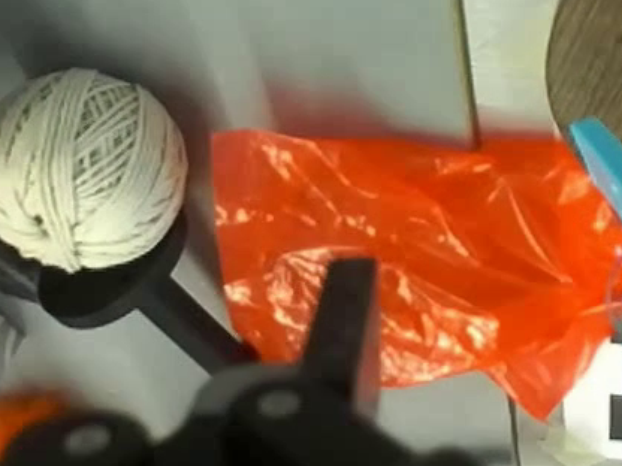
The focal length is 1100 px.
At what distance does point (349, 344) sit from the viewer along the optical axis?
132 millimetres

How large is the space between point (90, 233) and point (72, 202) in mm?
17

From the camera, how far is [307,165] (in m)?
0.429

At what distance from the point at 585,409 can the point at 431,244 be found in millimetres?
148

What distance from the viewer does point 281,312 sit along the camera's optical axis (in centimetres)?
50.4

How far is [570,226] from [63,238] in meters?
0.196

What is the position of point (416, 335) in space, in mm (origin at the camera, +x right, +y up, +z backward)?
(47, -45, -490)

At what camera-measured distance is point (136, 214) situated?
0.426 meters

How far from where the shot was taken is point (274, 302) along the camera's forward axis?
50.0cm

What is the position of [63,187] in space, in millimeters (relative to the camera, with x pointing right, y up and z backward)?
(-88, 17, -414)

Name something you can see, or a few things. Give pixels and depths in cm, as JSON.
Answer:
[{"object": "orange-red plastic bag", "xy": [423, 254], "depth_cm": 45.7}]

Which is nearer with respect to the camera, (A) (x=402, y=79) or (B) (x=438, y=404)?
(A) (x=402, y=79)

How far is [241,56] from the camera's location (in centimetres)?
42.7

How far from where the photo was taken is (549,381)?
48.8cm

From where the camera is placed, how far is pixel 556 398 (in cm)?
49.6

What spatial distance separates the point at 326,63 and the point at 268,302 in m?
0.129

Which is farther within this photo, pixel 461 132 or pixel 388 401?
pixel 388 401

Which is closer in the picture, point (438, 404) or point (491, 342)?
point (491, 342)
